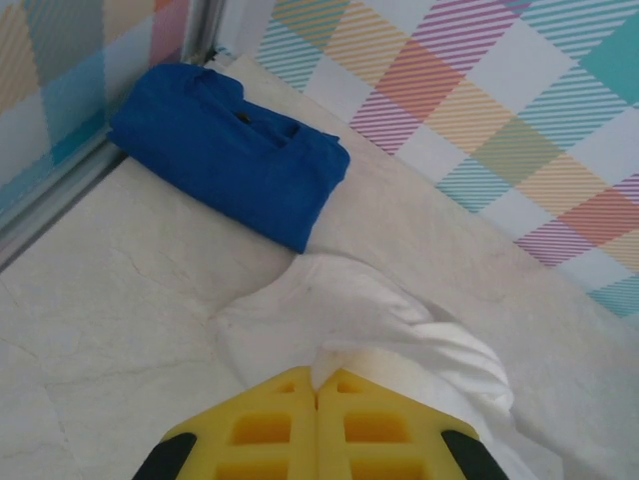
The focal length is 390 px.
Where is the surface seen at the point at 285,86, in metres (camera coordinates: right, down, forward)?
(-0.044, -0.239, 0.604)

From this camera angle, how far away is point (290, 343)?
0.420m

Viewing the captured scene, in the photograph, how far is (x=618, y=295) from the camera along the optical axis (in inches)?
26.67

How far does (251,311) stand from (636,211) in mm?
558

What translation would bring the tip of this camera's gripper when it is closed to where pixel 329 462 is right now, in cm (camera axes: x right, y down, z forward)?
(0.2, -0.3, -3.6)

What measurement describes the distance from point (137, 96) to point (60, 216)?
16.3 cm

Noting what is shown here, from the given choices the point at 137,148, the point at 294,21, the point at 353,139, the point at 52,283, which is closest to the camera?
the point at 52,283

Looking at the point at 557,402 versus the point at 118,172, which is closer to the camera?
the point at 118,172

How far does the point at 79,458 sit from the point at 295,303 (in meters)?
0.237

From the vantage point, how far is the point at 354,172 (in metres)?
0.579

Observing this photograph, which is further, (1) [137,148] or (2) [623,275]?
(2) [623,275]

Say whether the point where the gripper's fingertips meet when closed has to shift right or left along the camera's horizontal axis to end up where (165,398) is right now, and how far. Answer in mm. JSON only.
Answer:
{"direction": "left", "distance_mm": 133}

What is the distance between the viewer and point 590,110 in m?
0.480

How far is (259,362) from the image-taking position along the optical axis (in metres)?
0.397

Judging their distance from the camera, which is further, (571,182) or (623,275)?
(623,275)

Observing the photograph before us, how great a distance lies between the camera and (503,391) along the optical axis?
0.460m

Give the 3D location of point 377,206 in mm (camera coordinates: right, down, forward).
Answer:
(93, -50, 568)

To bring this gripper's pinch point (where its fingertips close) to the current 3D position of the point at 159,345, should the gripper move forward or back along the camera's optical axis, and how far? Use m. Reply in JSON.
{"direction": "forward", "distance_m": 0.272}

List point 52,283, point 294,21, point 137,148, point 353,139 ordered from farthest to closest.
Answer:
point 353,139 > point 294,21 > point 137,148 > point 52,283

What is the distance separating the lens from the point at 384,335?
0.446m

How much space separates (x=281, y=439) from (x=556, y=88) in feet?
1.810

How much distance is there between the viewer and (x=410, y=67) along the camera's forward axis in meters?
0.521

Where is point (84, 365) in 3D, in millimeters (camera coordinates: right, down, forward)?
(-197, 107, 334)

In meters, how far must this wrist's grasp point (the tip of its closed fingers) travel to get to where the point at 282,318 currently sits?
0.341

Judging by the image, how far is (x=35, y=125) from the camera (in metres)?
0.372

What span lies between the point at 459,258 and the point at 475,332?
0.370 feet

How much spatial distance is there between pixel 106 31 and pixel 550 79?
503 millimetres
